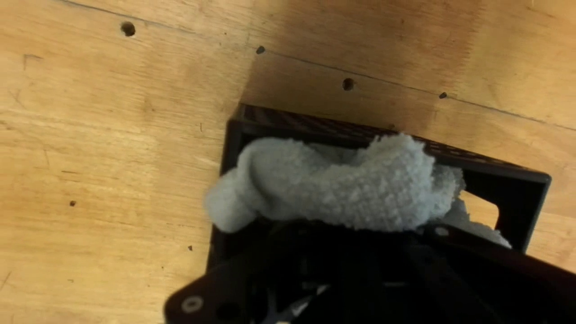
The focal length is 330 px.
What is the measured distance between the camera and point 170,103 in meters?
0.240

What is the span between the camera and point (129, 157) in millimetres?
246

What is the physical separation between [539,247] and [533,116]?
0.412 feet

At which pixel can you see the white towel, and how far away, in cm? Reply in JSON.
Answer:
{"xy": [341, 185], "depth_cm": 10.7}

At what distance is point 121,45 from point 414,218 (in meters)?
0.220

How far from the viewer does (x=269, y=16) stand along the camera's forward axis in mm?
233

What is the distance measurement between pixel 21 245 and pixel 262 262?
0.248 m

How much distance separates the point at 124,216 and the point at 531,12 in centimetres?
35.0

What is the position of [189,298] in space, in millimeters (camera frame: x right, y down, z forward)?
(-26, 36, 87)

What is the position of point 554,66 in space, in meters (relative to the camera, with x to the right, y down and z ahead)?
(0.214, -0.078, 0.266)

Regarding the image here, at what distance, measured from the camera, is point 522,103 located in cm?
27.1

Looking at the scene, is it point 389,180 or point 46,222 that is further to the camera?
point 46,222

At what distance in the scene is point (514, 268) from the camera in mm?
100

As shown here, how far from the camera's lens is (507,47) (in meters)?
0.258

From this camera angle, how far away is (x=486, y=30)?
0.253 m

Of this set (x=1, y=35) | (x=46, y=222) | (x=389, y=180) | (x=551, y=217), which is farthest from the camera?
(x=551, y=217)

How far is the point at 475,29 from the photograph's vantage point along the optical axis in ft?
0.827

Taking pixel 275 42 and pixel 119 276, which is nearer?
pixel 275 42
